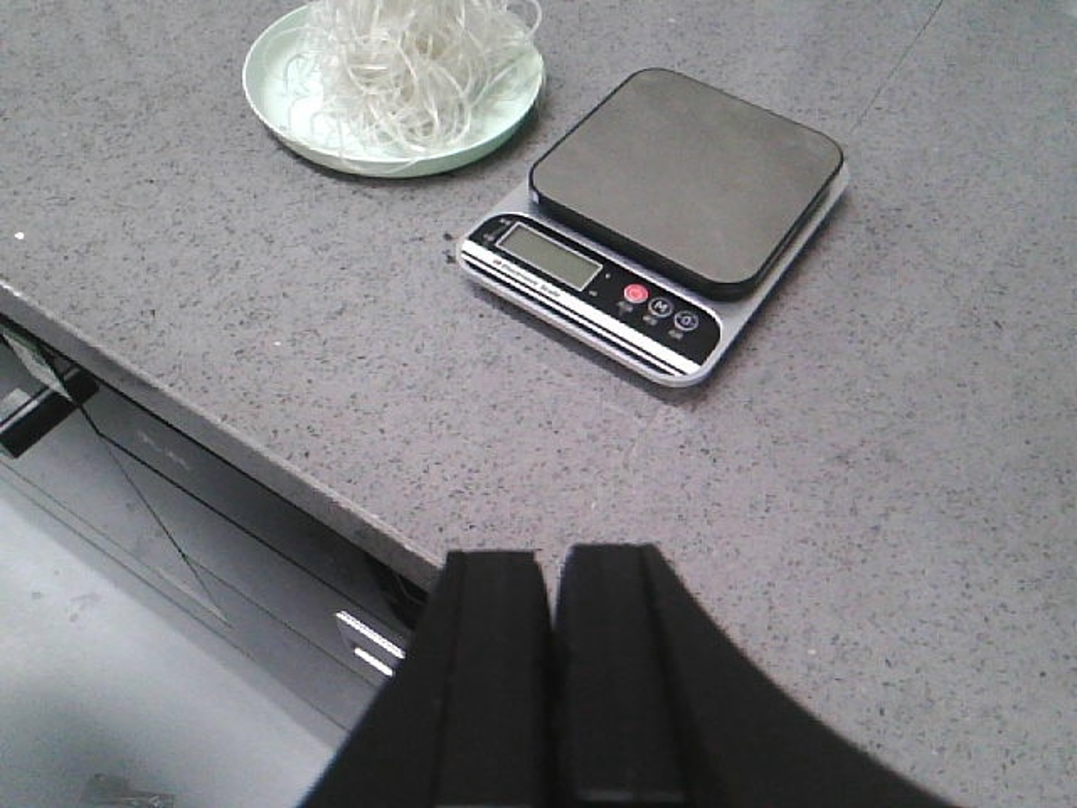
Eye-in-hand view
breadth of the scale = 14 cm.
